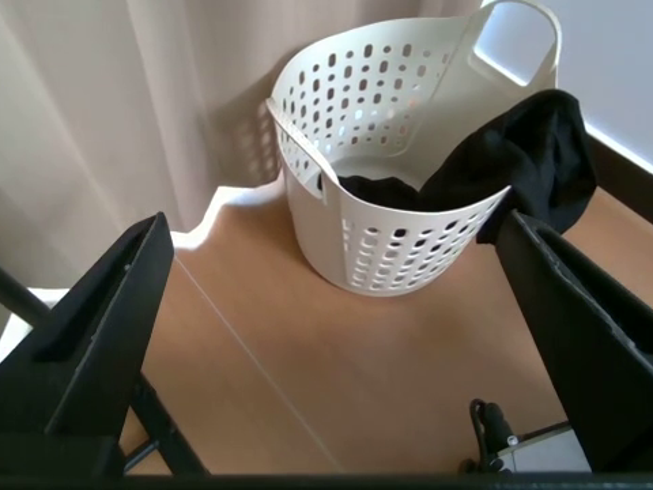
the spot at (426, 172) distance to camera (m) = 0.917
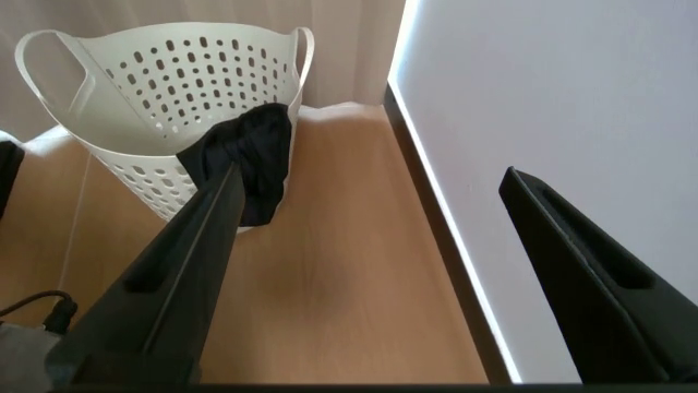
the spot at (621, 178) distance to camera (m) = 0.361
